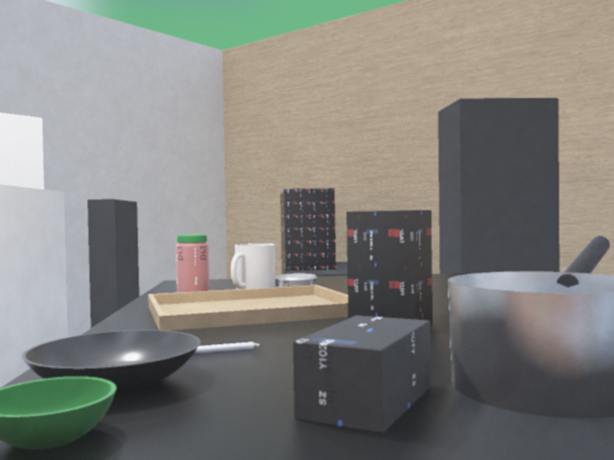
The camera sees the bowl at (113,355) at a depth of 620 mm.
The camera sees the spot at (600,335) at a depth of 441 mm.
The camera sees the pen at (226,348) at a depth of 680 mm.
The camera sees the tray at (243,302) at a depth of 1053 mm.
